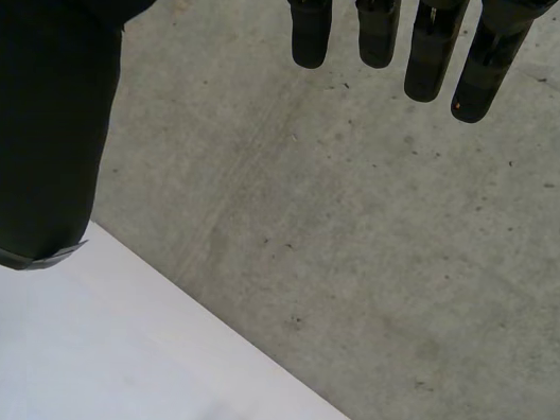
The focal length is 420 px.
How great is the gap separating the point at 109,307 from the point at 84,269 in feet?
0.280

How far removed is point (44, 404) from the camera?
35.4 centimetres

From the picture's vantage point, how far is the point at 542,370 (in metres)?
0.556

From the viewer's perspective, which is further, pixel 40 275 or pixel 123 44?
pixel 123 44

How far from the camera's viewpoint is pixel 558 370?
0.550m

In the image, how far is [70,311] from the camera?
489 millimetres

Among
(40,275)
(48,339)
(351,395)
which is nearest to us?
(48,339)

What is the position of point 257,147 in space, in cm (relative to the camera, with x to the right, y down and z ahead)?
(-3.6, -10.1, 68.3)

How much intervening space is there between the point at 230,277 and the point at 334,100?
12.97 inches

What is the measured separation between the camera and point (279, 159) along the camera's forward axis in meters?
0.672

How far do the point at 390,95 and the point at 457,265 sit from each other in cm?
26.9

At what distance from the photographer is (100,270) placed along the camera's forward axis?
616mm

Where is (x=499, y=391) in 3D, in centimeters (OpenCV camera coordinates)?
(30.9, 25.7, 57.1)

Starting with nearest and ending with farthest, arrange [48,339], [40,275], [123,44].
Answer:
[48,339] → [40,275] → [123,44]

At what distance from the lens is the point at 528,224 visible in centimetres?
56.5

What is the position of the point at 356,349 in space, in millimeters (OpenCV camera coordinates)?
(117, 213, 630)

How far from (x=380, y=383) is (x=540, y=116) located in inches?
17.61

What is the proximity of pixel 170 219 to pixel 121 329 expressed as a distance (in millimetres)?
250

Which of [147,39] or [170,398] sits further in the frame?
[147,39]

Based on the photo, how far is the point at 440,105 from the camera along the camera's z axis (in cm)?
60.2

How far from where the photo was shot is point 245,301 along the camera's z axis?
0.684m

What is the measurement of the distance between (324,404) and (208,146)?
1.477 feet

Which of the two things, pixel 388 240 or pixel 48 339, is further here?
pixel 388 240
